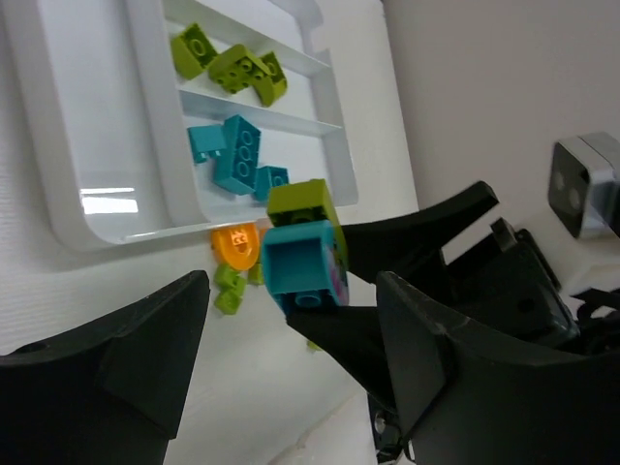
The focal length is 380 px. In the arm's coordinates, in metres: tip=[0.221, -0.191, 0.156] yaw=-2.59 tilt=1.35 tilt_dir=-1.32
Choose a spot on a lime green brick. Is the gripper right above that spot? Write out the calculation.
Lime green brick: at (229, 302)
Going straight down, the gripper lands at: (104, 309)
Gap right in the image ≈ 0.102 m
Gap up in the image ≈ 0.016 m
Image right, in the arm's axes = (cos(yaw), sin(yaw)) = (cos(-2.59), sin(-2.59)) = (-0.852, -0.524)
Image up, in the arm's axes = (-sin(yaw), cos(yaw)) = (0.524, -0.852)
Move = gap right × image right + gap up × image up = 0.102 × (-0.852, -0.524) + 0.016 × (0.524, -0.852) = (-0.079, -0.067) m
Goal = tip + move = (0.221, -0.191) + (-0.079, -0.067) = (0.142, -0.258) m
Length of the move = √((-0.079)² + (-0.067)²) = 0.104 m
Lined up (within 0.02 m)? 0.104 ≥ 0.02, so no
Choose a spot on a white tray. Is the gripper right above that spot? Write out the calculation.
White tray: at (108, 121)
Going straight down, the gripper lands at: (104, 309)
Gap right in the image ≈ -0.019 m
Gap up in the image ≈ 0.127 m
Image right, in the arm's axes = (cos(yaw), sin(yaw)) = (cos(-2.59), sin(-2.59)) = (-0.852, -0.524)
Image up, in the arm's axes = (-sin(yaw), cos(yaw)) = (0.524, -0.852)
Move = gap right × image right + gap up × image up = -0.019 × (-0.852, -0.524) + 0.127 × (0.524, -0.852) = (0.083, -0.098) m
Goal = tip + move = (0.221, -0.191) + (0.083, -0.098) = (0.304, -0.289) m
Length of the move = √(0.083² + (-0.098)²) = 0.128 m
Lined up (within 0.02 m)? 0.128 ≥ 0.02, so no
